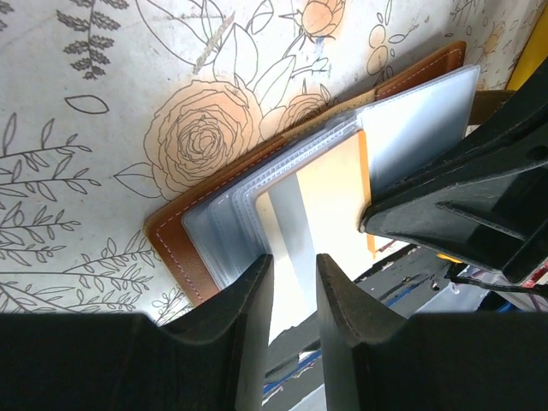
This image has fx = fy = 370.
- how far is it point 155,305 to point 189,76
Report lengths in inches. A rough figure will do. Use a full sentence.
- As the crow flies, point 155,305 to point 189,76 is 3 in.
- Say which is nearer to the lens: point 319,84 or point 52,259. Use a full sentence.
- Comparing point 319,84 with point 52,259, the nearer to the camera is point 52,259.
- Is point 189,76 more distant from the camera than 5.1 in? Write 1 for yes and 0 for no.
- 0
